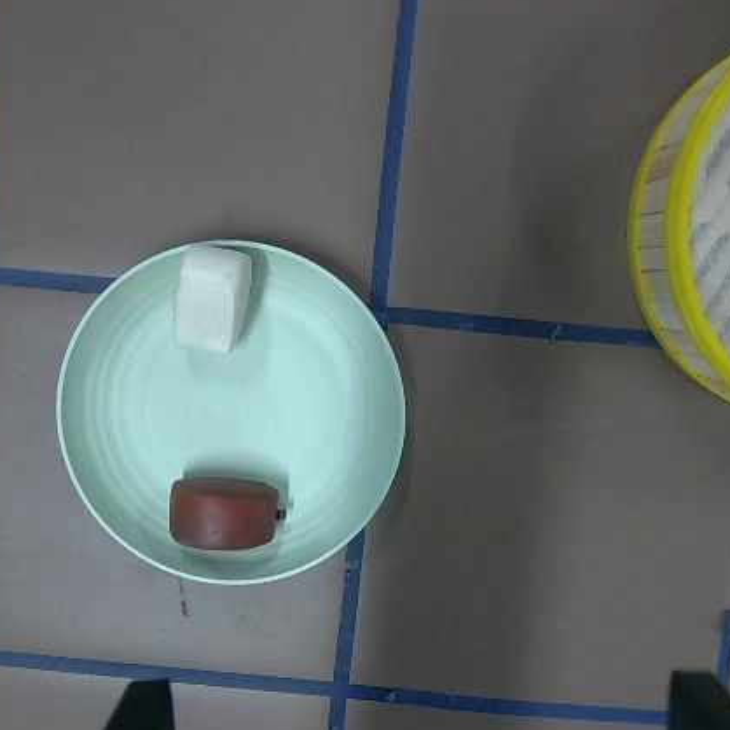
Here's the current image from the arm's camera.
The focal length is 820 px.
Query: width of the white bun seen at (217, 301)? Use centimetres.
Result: approx. 3.9 centimetres
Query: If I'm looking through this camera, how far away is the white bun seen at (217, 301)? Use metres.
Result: approx. 0.445 metres
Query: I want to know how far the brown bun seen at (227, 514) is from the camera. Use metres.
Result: approx. 0.459 metres
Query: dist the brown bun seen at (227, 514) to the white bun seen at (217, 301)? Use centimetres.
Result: approx. 11.9 centimetres
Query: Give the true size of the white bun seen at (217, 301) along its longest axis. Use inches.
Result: approx. 2.3 inches
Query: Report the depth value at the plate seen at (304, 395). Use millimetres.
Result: approx. 490 millimetres
